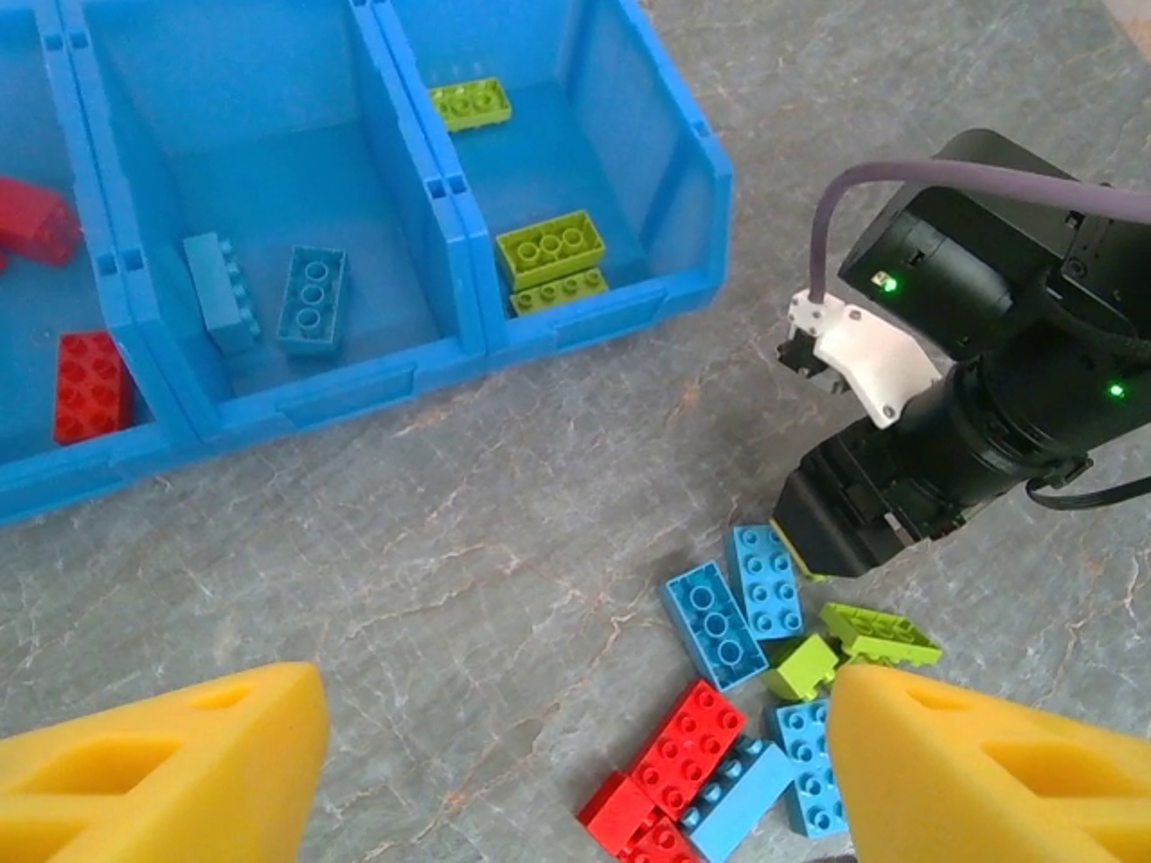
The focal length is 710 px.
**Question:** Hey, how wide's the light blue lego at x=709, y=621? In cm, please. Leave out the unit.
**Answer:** 3.6

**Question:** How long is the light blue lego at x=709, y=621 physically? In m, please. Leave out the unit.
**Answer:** 0.064

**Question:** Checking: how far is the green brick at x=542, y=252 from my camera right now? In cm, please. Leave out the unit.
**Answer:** 45.3

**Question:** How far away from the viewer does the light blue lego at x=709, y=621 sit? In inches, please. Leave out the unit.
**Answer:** 15.6

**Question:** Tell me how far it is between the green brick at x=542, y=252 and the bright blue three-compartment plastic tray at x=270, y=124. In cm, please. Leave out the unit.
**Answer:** 20.4

